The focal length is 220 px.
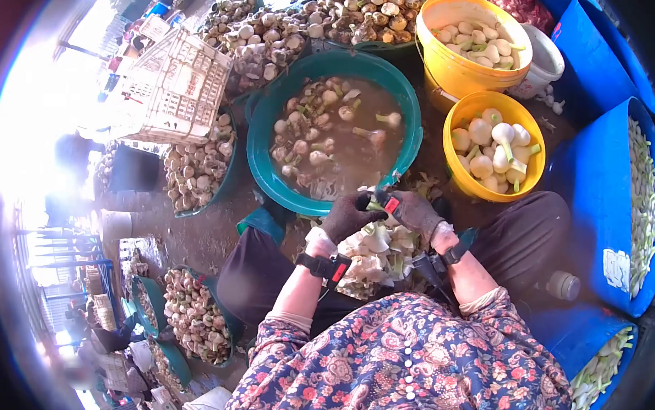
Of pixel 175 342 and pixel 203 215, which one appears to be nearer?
pixel 203 215

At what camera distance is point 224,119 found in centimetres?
75.0

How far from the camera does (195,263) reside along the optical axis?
41.39 inches

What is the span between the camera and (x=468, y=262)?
304mm

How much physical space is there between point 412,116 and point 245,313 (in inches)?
25.97

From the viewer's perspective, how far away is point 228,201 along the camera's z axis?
962 millimetres

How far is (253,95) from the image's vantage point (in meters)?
0.662

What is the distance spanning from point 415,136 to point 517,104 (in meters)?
0.307

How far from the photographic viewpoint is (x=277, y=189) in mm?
680

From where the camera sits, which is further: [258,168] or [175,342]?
[175,342]

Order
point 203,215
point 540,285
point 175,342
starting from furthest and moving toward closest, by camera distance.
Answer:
1. point 175,342
2. point 203,215
3. point 540,285

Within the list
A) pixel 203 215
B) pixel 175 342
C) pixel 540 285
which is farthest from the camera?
pixel 175 342

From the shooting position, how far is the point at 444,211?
0.611 m

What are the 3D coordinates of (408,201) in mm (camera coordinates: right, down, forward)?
(144, -6, 374)

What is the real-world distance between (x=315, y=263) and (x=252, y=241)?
0.251m

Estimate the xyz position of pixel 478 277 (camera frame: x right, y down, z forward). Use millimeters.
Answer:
(248, 119, 284)

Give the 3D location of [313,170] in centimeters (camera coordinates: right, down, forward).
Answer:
(-4.4, -10.7, 67.9)

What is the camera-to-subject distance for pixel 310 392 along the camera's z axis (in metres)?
0.156

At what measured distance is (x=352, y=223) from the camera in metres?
0.389

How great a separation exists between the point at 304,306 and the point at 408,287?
0.342 metres

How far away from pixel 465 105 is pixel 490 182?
0.643ft

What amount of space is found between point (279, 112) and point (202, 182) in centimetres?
39.2
